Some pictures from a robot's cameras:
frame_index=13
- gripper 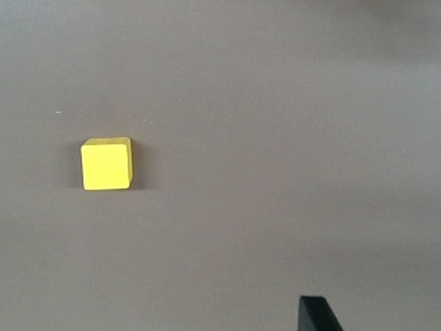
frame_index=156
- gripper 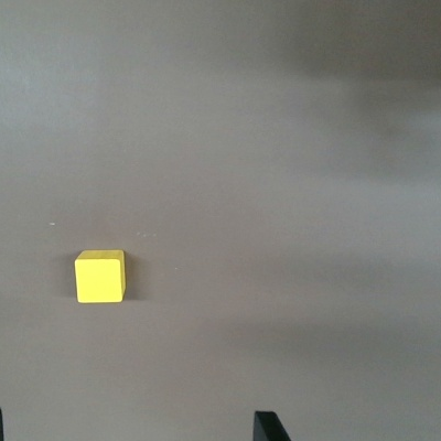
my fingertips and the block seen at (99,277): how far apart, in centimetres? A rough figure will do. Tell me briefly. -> About 30 centimeters.
